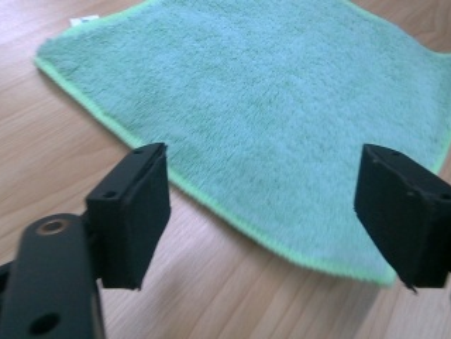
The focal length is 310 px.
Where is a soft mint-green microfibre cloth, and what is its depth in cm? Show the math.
Position in the image: (265, 84)
Opposite edges: (36, 56), (439, 164)
Apparent size = sqrt((439 - 36)^2 + (164 - 56)^2) = 417 px
Actual size ≈ 27.9 cm
Distance from the camera = focal length * actual size / apparent size = 310 * 27.9 / 417 = 20.7 cm
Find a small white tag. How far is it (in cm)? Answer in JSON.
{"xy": [76, 21], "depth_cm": 22.0}
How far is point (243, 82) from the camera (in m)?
0.217
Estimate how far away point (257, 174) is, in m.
0.181
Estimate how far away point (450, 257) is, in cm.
7.6
